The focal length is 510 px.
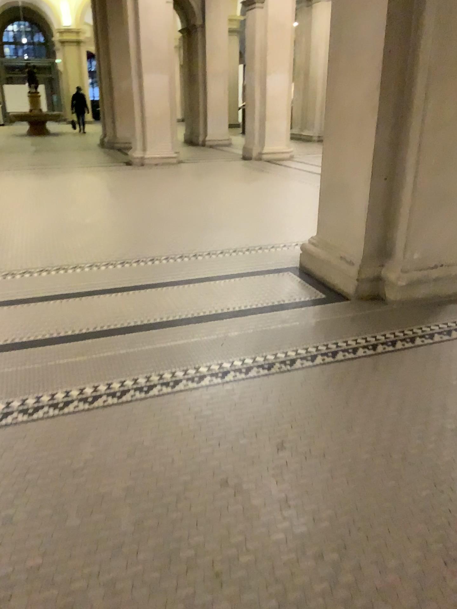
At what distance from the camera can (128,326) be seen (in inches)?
120

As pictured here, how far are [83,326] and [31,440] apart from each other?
3.61ft

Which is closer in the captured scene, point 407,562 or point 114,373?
point 407,562

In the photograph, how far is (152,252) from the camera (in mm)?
4501

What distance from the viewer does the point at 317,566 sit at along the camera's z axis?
1463 mm

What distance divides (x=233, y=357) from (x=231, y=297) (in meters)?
0.89

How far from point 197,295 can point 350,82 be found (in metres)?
1.71

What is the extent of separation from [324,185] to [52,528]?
2869 millimetres

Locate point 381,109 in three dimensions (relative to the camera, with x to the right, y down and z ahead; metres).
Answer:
(0.93, -1.19, 3.08)

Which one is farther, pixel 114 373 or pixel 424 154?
pixel 424 154

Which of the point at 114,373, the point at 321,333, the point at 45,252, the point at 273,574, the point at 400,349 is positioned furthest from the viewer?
the point at 45,252

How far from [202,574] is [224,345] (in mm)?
1476

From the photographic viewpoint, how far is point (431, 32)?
285 centimetres

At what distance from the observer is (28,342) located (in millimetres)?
2829

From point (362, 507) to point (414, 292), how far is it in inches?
77.0

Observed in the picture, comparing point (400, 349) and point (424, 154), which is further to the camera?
point (424, 154)

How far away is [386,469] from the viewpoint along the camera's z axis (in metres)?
1.86

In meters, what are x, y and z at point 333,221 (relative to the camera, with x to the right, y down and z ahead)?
(0.76, -0.60, 3.67)

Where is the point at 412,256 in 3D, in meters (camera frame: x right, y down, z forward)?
(1.20, -0.31, 3.31)

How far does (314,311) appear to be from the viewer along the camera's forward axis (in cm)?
328

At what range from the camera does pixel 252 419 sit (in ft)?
7.08

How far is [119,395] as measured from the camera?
7.70 ft

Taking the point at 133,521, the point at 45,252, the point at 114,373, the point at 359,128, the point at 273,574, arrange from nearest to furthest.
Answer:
the point at 273,574 → the point at 133,521 → the point at 114,373 → the point at 359,128 → the point at 45,252
